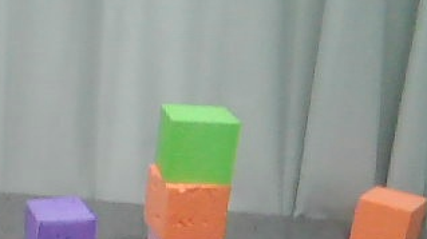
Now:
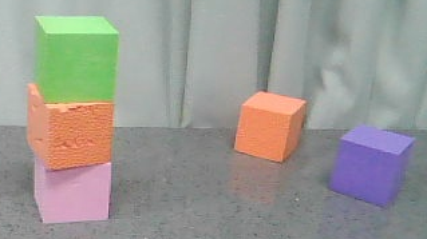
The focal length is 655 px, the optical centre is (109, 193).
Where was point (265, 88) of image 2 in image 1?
[384, 184]
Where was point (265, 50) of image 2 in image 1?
[385, 145]
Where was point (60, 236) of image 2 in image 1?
out of view
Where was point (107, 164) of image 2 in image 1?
out of view
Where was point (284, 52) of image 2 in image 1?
[404, 149]
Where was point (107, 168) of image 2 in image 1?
out of view
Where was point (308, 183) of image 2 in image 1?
out of view
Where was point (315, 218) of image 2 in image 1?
out of view
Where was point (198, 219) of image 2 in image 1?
out of view
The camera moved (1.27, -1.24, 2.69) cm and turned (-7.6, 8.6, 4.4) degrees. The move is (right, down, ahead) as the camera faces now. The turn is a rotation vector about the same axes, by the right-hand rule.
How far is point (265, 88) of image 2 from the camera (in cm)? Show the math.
In image 1: (384, 184)
Lens distortion: small
Without the rotation = (384, 184) rotated by (7.6, -8.6, -4.4) degrees = (272, 82)
Shift in x = 272 − 265 = 7 px, too small to triangulate
Estimated depth ≈ 84.5 cm
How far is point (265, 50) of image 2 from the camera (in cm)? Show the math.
In image 1: (385, 145)
Lens distortion: small
Without the rotation = (385, 145) rotated by (7.6, -8.6, -4.4) degrees = (272, 44)
Shift in x = 272 − 265 = 7 px, too small to triangulate
Estimated depth ≈ 82.2 cm
